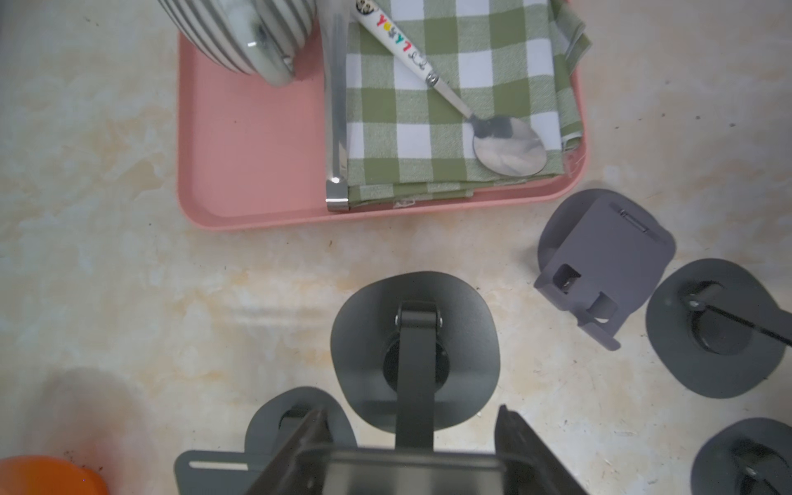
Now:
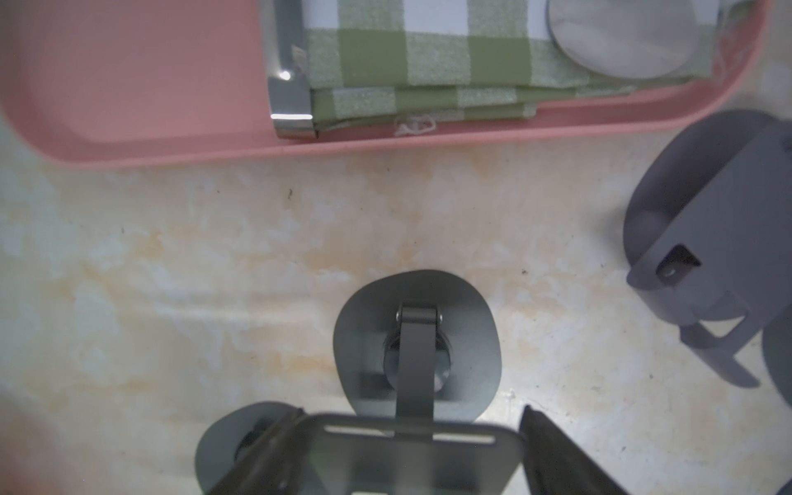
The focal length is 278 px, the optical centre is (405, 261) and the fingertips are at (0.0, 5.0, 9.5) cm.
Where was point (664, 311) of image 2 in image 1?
[562, 306]
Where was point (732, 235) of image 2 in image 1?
[594, 257]
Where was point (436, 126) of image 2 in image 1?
[415, 202]
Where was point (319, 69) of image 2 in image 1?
[353, 177]
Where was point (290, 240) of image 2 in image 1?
[328, 271]
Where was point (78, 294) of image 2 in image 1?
[188, 310]
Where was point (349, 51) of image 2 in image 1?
[369, 168]
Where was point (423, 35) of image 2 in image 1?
[407, 159]
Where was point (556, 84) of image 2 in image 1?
[482, 179]
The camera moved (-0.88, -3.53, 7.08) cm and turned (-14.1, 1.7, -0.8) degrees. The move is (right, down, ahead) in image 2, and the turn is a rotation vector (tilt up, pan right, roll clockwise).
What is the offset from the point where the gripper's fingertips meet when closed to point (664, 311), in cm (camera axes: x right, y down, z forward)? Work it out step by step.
In image 1: (562, 306)
Lens distortion: small
With the camera's turn undone = (562, 306) rotated by (14.1, -1.7, 0.8) degrees = (550, 239)
Parallax in x = 550 − 664 = -114 px
Pixels from centre = 550 − 405 = 145 px
Depth = (focal length × move right − pixels from centre × move ahead) / parallax = (278 × (-0.88) − 145 × 7.08) / (-114) = (-244.64 − 1026.6) / (-114) = -1271.24 / (-114) = 11.2 cm
Right of the camera ≈ 10.5 cm
Down from the camera ≈ 1.8 cm
From the fingertips = (right, down, depth) − fingertips = (10.5, 1.8, 11.2) − (0.0, 5.0, 9.5) = (10.5, -3.2, 1.7) cm
Between the fingers? no
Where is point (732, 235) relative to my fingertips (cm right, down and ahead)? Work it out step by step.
In image 1: (594, 257)
Lens distortion: small
With the camera's turn undone = (594, 257) rotated by (14.1, -1.7, 0.8) degrees = (589, 190)
Parallax in x = 589 − 732 = -143 px
Pixels from centre = 589 − 405 = 184 px
Depth = (focal length × move right − pixels from centre × move ahead) / parallax = (278 × (-0.88) − 184 × 7.08) / (-143) = (-244.64 − 1302.72) / (-143) = -1547.36 / (-143) = 10.8 cm
Right of the camera = (x − centre x) × depth / focal length = (732 − 405) × 10.8 / 278 = 12.7 cm
Down from the camera = (y − centre y) × depth / focal length = (235 − 261) × 10.8 / 278 = -1.0 cm
From the fingertips = (right, down, depth) − fingertips = (12.7, -1.0, 10.8) − (0.0, 5.0, 9.5) = (12.7, -6.0, 1.3) cm
Between the fingers? no
